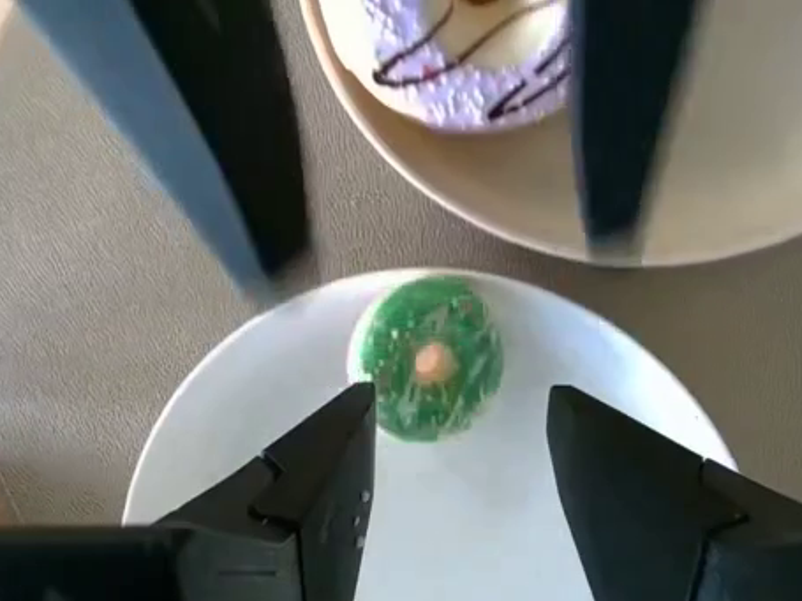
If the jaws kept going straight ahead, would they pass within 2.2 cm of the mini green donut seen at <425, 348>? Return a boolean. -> true
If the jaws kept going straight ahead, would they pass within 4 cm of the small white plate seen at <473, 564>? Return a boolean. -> false
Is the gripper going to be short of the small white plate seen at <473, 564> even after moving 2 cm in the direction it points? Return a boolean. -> true
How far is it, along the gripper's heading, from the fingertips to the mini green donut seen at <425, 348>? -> 0.051 m
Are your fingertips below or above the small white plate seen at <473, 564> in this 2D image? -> above
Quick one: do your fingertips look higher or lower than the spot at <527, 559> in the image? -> higher
